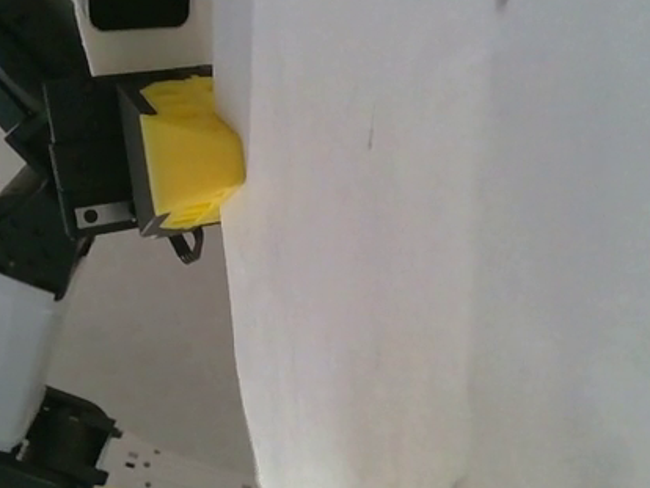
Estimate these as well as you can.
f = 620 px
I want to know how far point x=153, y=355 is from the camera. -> Point x=153, y=355 sits about 80.4 cm away.
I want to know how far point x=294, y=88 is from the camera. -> Point x=294, y=88 sits about 14.9 cm away.
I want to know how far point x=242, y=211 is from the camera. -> Point x=242, y=211 sits about 20.5 cm away.
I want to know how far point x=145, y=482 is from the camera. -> Point x=145, y=482 sits about 49.4 cm away.
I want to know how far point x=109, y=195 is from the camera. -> Point x=109, y=195 sits about 25.6 cm away.
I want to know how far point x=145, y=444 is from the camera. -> Point x=145, y=444 sits about 51.5 cm away.
